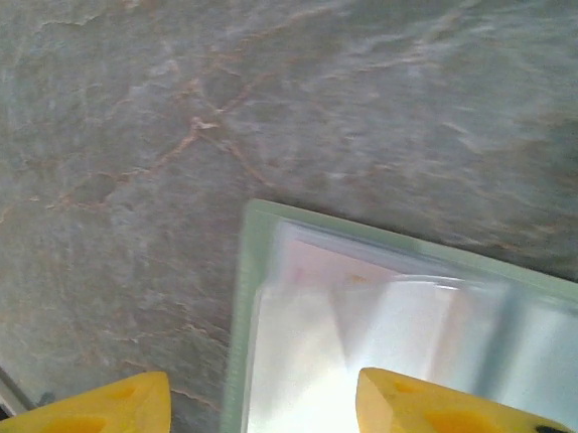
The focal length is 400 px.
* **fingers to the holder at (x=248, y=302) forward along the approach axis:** 6.2 cm.
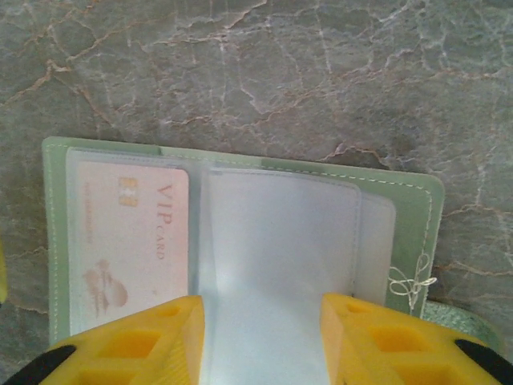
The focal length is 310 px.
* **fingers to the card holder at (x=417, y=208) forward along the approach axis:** 1.9 cm.
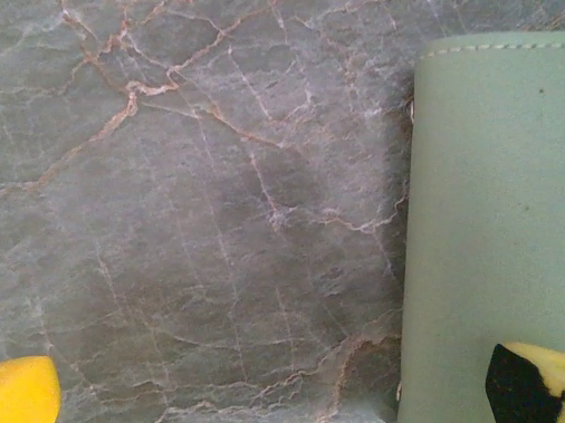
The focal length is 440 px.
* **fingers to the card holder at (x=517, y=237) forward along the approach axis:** 1.8 cm.
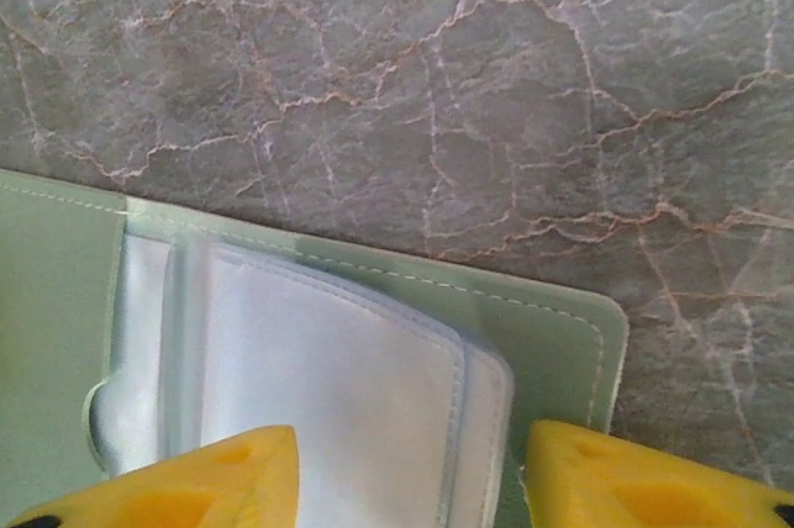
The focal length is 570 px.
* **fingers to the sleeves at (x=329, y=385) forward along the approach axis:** 1.9 cm.
